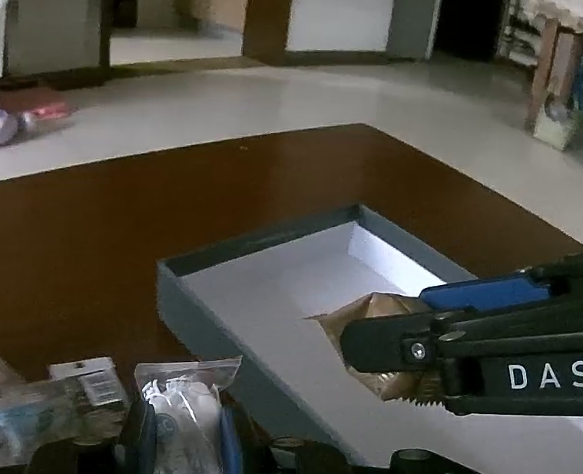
Query: Work out how far the point at 203,231 is from the point at 352,69. Measure in m. Use a full sentence.
Result: The straight-line distance between the point at 203,231 and the point at 352,69 is 2.98 m.
Query: Okay, the point at 18,161 versus the point at 203,231: which one's closer to the camera? Use a full sentence.
Result: Checking the point at 18,161 against the point at 203,231, the one with less depth is the point at 203,231.
Query: What's the as-the-crow-flies distance from the point at 33,29 to the point at 427,116 (m)? Use a full sentence.
Result: The point at 427,116 lies at a distance from the point at 33,29 of about 1.79 m.
Query: Which is closer to the camera if you compare the point at 352,69 and the point at 122,458? Use a full sentence.
Result: Comparing the point at 352,69 and the point at 122,458, the smaller distance from the camera belongs to the point at 122,458.
Query: How much further from the lens than the point at 126,388 is the point at 427,116 (m)? Use a full sentence.
Result: The extra depth of the point at 427,116 over the point at 126,388 is 2.36 m.
Query: What distance is the point at 33,29 from the camera at (m)? Use a full sentence.
Result: Looking through the camera, the point at 33,29 is about 1.97 m away.
Query: I'd like to know the distance between the point at 122,458 and the point at 18,161. Measure in m. Use a full sentence.
Result: From the point at 122,458 to the point at 18,161 it is 1.65 m.
